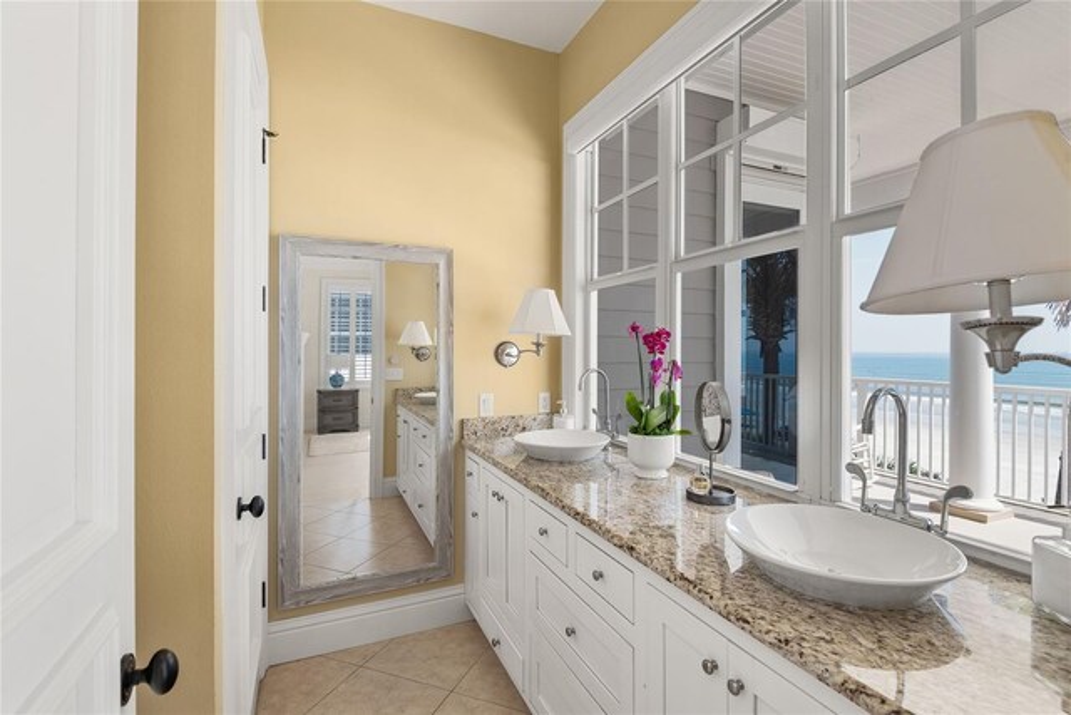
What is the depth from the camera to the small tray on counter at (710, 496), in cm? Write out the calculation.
Opposite edges: (685, 495), (736, 495)
True span across the line of sight ≈ 15.1 cm
Apparent span = 736 − 685 = 51 px
Focal length ≈ 510 px
Distance from the camera = focal length × true span / apparent span = 510 × 15.1 / 51 = 151.0 cm
